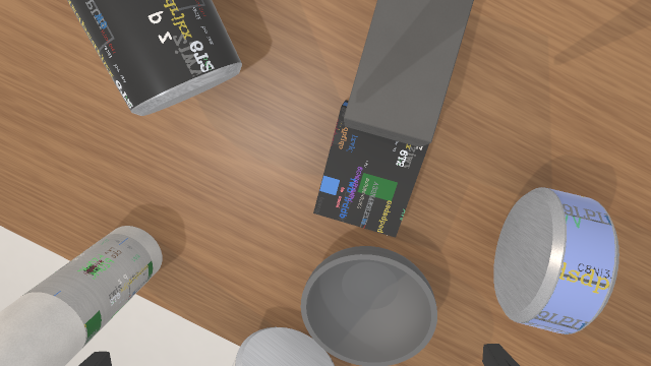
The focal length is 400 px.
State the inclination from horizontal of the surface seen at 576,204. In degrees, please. Approx. 78 degrees.
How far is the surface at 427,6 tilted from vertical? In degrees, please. Approx. 70 degrees.
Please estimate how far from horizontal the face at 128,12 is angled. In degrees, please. Approx. 14 degrees.
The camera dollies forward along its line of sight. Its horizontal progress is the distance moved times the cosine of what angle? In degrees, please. Approx. 67 degrees.
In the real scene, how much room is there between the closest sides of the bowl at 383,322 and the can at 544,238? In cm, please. Approx. 4.0 centimeters.
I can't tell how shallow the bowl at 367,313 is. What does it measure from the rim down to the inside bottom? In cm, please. Approx. 3.4 centimeters.
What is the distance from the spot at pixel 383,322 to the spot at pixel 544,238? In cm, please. Approx. 15.3 centimeters.
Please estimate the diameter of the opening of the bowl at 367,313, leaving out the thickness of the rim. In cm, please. Approx. 9.1 centimeters.
